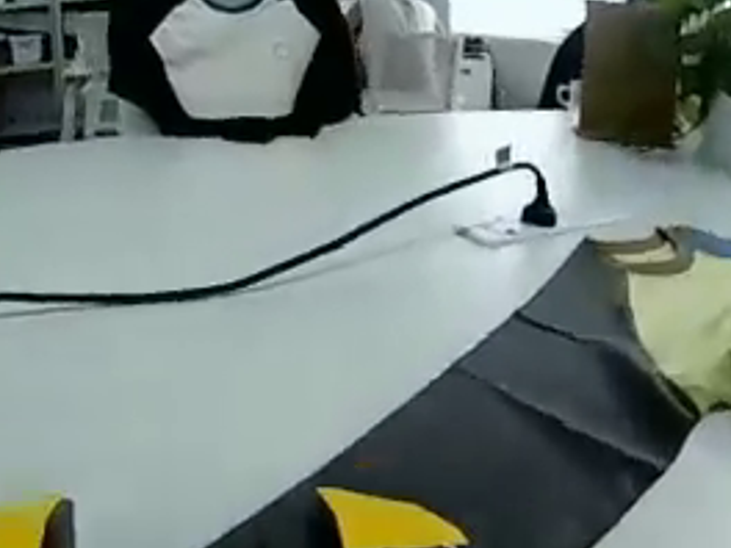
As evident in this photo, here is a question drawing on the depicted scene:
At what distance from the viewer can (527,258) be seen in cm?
47.5

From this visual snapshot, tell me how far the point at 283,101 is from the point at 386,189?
1.546ft

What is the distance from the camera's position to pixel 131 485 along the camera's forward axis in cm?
21.8

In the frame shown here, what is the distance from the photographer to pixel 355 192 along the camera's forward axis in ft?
2.029

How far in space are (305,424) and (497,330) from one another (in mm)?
147

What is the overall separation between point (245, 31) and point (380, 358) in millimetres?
865

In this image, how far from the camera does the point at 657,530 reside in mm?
212

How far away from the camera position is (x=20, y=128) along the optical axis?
3.976 meters

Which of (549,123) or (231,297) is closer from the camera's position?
(231,297)

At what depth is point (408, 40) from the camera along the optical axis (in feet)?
8.768

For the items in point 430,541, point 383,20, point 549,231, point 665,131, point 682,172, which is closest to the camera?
point 430,541

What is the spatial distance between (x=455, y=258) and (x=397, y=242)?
0.055 metres

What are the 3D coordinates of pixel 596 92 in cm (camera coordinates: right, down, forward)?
(44.5, -31.5, 98.5)

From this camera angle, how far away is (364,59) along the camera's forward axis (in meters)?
2.757

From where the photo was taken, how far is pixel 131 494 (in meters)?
0.214

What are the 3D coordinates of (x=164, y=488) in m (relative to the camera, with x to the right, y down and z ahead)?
(-0.079, 0.091, 0.220)

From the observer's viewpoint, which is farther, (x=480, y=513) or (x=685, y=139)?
(x=685, y=139)

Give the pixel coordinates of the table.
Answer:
(120, 413)
